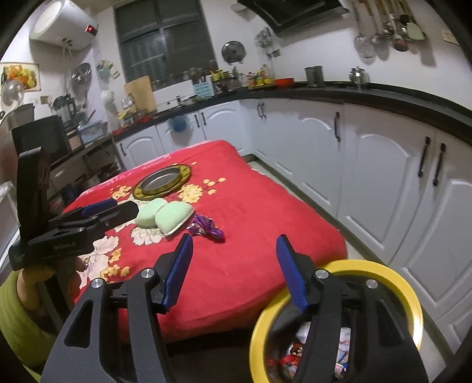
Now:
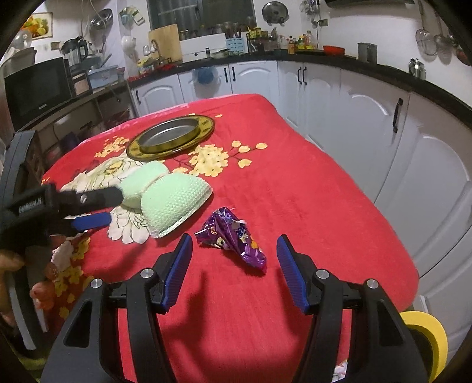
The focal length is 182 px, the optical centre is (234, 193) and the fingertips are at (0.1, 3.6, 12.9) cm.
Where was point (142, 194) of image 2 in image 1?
[155, 215]
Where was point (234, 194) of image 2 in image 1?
[207, 209]
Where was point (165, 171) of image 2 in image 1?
[165, 202]
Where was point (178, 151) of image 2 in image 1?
[170, 191]
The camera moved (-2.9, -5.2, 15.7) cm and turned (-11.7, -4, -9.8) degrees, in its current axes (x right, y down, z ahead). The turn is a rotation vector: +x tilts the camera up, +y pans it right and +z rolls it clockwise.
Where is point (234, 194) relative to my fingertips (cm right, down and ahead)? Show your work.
In image 1: (207, 209)
Lens distortion: small
With the camera's turn undone = (207, 209) rotated by (11.7, 4, 9.8) degrees = (221, 168)
Parallax in y = 168 − 194 = -26 px
Pixels from centre = 168 − 193 = -25 px
Depth = (focal length × move down − pixels from centre × move ahead) ÷ parallax = (182 × (-5.2) − (-25) × 15.7) ÷ (-26) = (-946.4 − (-392.5)) ÷ (-26) = -553.9 ÷ (-26) = 21.3 cm
Right of the camera = (x − centre x) × depth ÷ focal length = (234 − 234) × 21.3 ÷ 182 = 0.0 cm
Down from the camera = (y − centre y) × depth ÷ focal length = (194 − 193) × 21.3 ÷ 182 = 0.1 cm
Offset = (right, down, depth) − fingertips = (0.0, 0.1, 21.3) − (0.1, 3.6, 12.9) = (-0.1, -3.5, 8.4) cm
If I closed now, would that point be between the fingertips? no
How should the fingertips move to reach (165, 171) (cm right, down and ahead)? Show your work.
In image 1: (165, 202)
Lens distortion: too large to triangulate
Depth by eye ≈ 21.7 cm
Right of the camera ≈ -8.8 cm
Down from the camera ≈ -2.9 cm
Offset = (right, down, depth) − fingertips = (-8.8, -2.9, 21.7) − (0.1, 3.6, 12.9) = (-8.9, -6.5, 8.8) cm
If I closed now, would that point be between the fingertips? no
